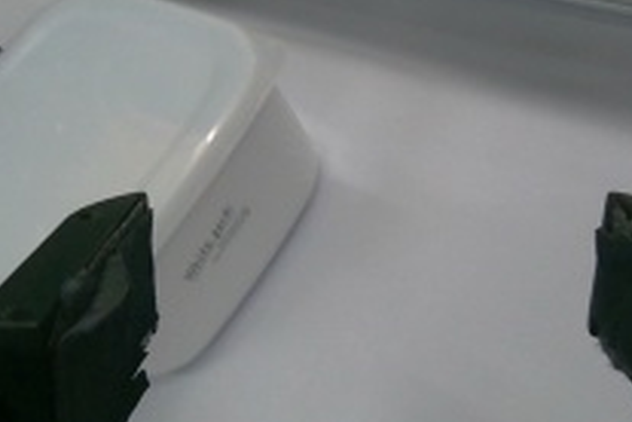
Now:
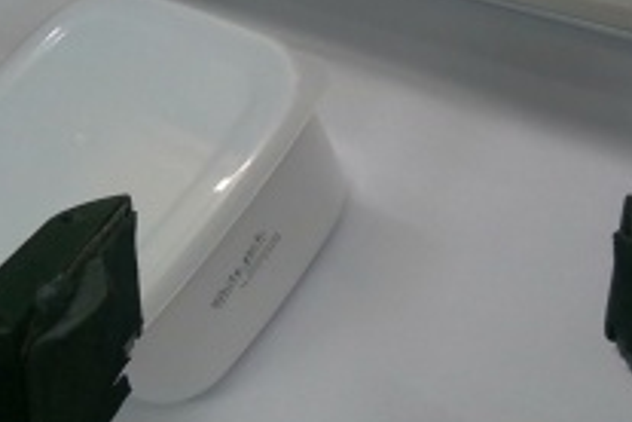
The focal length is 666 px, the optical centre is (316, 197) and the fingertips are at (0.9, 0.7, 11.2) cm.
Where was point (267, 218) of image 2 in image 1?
[233, 193]
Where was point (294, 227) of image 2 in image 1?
[264, 202]
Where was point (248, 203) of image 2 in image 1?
[212, 177]
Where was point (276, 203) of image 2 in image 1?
[241, 177]
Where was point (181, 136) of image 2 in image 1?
[152, 120]
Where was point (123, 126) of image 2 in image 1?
[100, 115]
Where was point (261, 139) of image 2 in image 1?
[220, 116]
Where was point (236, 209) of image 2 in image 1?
[200, 184]
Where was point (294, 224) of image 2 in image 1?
[264, 199]
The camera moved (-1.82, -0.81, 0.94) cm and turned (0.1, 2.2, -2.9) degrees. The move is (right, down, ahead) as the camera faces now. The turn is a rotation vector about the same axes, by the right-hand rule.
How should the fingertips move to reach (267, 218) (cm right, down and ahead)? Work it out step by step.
Same point in image 1: (233, 193)
Lens distortion: small
With the camera's turn undone = (233, 193) rotated by (-0.1, -2.2, 2.9) degrees = (207, 189)
Shift in x = 207 - 267 = -60 px
Pixels from centre = 207 - 316 = -109 px
Depth = (focal length * move right - pixels from centre * move ahead) / shift = (666 * (-1.82) - (-109) * 0.94) / (-60) = (-1212.12 - (-102.46)) / (-60) = -1109.66 / (-60) = 18.5 cm
Right of the camera = (x - centre x) * depth / focal length = (267 - 316) * 18.5 / 666 = -1.4 cm
Down from the camera = (y - centre y) * depth / focal length = (218 - 197) * 18.5 / 666 = 0.6 cm
Offset = (right, down, depth) - fingertips = (-1.4, 0.6, 18.5) - (0.9, 0.7, 11.2) = (-2.3, -0.1, 7.3) cm
Between the fingers? no
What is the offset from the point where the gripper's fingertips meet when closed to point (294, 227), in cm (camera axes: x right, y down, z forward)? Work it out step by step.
Same point in image 1: (264, 202)
Lens distortion: small
With the camera's turn undone = (264, 202) rotated by (-0.1, -2.2, 2.9) degrees = (238, 200)
Shift in x = 238 - 294 = -56 px
Pixels from centre = 238 - 316 = -78 px
Depth = (focal length * move right - pixels from centre * move ahead) / shift = (666 * (-1.82) - (-78) * 0.94) / (-56) = (-1212.12 - (-73.32)) / (-56) = -1138.8 / (-56) = 20.3 cm
Right of the camera = (x - centre x) * depth / focal length = (294 - 316) * 20.3 / 666 = -0.7 cm
Down from the camera = (y - centre y) * depth / focal length = (227 - 197) * 20.3 / 666 = 0.9 cm
Offset = (right, down, depth) - fingertips = (-0.7, 0.9, 20.3) - (0.9, 0.7, 11.2) = (-1.6, 0.2, 9.1) cm
Between the fingers? no
